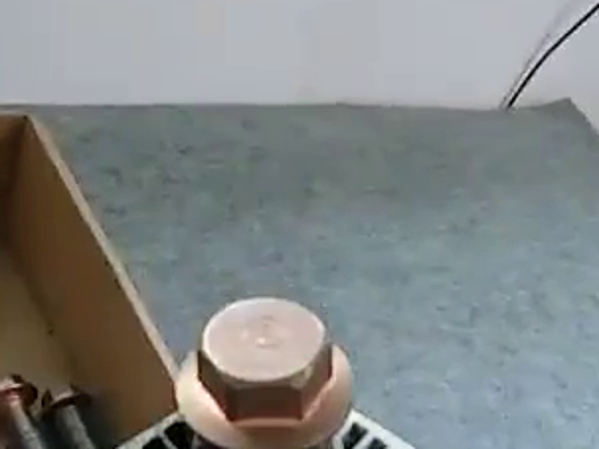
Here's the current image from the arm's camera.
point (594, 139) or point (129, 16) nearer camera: point (129, 16)
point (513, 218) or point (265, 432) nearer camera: point (265, 432)
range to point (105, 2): 51.1 centimeters
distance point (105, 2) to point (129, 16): 1.8 centimeters
